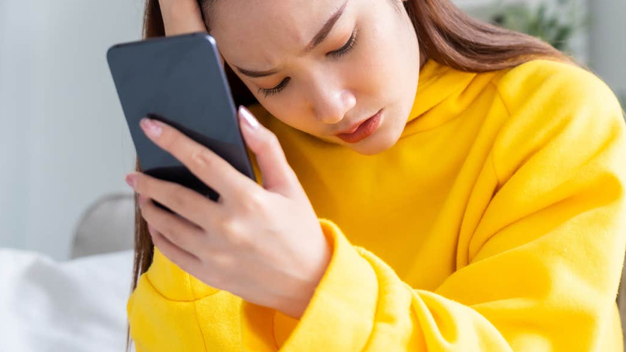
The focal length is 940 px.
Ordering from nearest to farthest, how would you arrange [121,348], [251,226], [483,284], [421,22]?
[251,226] → [483,284] → [421,22] → [121,348]

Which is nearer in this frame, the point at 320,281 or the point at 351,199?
the point at 320,281

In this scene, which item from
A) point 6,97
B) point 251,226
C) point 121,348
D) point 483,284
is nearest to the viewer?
point 251,226

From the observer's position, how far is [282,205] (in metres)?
0.63

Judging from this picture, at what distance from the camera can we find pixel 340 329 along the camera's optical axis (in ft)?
2.09

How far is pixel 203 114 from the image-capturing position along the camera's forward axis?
0.65 meters

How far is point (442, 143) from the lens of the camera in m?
0.98

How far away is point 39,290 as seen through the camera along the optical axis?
141cm

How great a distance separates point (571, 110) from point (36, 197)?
2365 mm

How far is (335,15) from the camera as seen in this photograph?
82cm

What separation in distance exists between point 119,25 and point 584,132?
234 cm

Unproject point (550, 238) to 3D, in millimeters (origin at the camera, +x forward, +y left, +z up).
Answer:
(770, -197, -52)

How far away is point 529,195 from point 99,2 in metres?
2.41

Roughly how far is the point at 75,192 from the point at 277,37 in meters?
2.27

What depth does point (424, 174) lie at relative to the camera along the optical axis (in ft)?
3.22

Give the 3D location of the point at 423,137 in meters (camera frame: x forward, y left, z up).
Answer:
(1.00, -0.12, 0.04)

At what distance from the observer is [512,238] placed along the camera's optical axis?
0.83 metres

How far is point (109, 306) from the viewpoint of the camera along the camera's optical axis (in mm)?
1415

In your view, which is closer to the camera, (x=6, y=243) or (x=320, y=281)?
(x=320, y=281)

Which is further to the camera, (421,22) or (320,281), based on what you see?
(421,22)

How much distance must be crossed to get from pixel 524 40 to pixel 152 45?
1.64ft

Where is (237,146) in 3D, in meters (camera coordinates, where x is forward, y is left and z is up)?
(0.64, 0.05, 0.02)

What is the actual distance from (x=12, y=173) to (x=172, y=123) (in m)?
2.34
